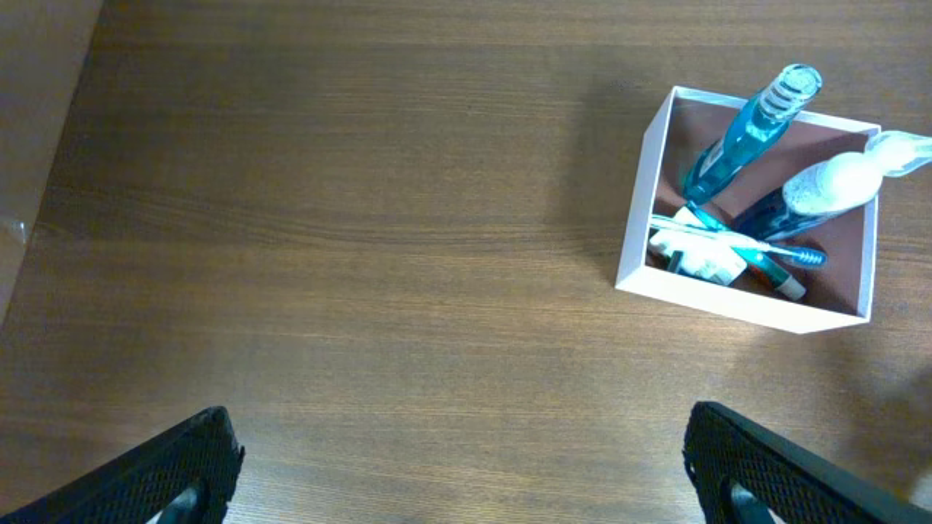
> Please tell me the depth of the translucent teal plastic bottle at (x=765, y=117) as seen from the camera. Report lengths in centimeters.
~39.1cm
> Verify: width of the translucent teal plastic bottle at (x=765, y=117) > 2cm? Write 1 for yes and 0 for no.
1
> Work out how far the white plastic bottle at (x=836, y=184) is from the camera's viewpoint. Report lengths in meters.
~0.390m
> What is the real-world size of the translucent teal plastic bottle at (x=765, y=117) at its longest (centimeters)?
~17.6cm
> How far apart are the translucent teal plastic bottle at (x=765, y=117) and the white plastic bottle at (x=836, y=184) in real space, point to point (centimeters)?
~8.2cm
